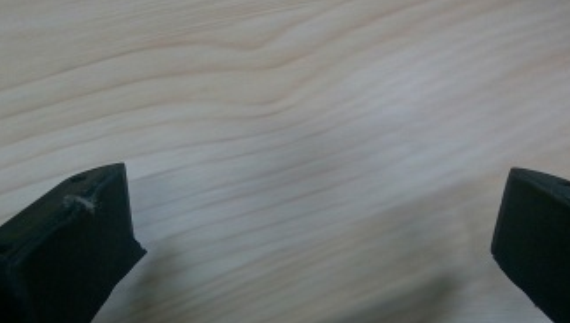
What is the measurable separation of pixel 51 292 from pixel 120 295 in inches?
1.68

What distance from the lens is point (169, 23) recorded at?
145 millimetres

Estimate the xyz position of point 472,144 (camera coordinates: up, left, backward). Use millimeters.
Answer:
(5, -61, -126)

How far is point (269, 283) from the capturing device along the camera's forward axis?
0.10 meters

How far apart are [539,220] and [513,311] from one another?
43 mm

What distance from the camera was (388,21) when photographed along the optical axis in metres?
0.15

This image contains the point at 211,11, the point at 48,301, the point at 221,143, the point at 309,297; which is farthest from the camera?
the point at 211,11

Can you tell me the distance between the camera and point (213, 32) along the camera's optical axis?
144 mm

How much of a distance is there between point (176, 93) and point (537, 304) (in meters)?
0.12

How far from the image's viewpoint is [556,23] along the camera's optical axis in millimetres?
154

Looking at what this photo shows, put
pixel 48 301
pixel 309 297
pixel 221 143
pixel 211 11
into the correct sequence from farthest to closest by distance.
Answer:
pixel 211 11 > pixel 221 143 > pixel 309 297 > pixel 48 301

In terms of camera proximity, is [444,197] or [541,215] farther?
[444,197]

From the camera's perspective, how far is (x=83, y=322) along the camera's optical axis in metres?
0.07

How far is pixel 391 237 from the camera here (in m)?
0.11

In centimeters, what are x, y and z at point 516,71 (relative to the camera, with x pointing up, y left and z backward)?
(3.3, -8.5, -14.1)

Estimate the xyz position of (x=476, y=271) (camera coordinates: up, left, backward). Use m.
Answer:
(-0.031, -0.053, -0.106)

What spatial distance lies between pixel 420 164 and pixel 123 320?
97 millimetres

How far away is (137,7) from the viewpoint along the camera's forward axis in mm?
148

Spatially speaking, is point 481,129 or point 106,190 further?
point 481,129

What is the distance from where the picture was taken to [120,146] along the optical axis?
4.71 inches

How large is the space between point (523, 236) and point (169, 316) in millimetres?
85

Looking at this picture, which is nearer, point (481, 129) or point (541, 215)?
point (541, 215)

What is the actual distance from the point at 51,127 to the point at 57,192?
0.202 ft
